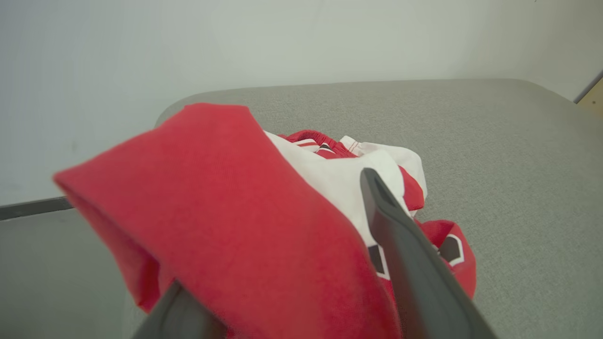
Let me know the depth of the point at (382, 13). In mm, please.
407 mm

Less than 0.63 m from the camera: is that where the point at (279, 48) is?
yes

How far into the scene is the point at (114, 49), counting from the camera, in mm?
354 mm

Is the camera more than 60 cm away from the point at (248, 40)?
no

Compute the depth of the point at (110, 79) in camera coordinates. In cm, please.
38.8 cm

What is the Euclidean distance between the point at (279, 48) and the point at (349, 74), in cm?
15.6 cm

